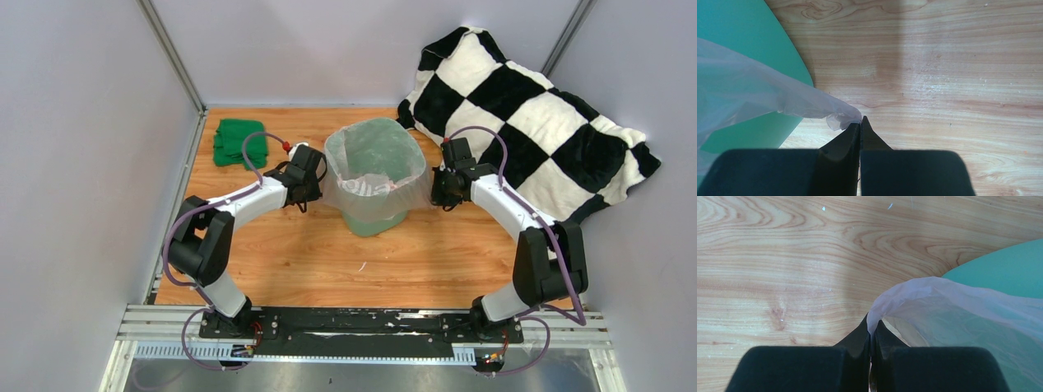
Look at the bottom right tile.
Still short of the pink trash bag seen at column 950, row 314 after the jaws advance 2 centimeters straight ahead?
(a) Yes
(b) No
a

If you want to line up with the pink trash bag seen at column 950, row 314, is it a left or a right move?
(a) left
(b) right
b

